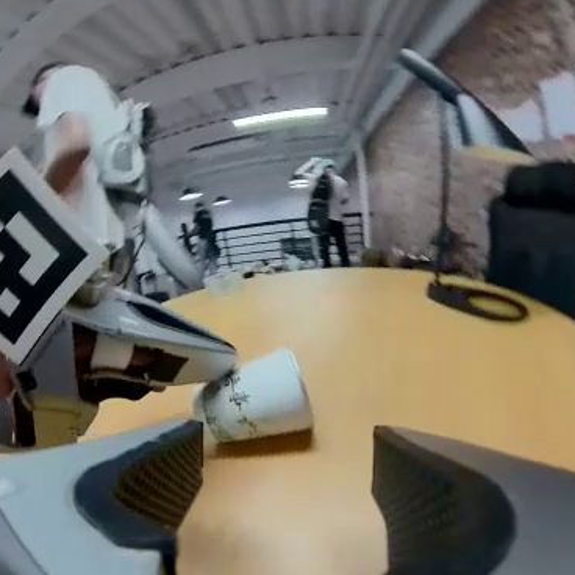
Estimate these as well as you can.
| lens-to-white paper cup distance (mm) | 169 |
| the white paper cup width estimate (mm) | 60 |
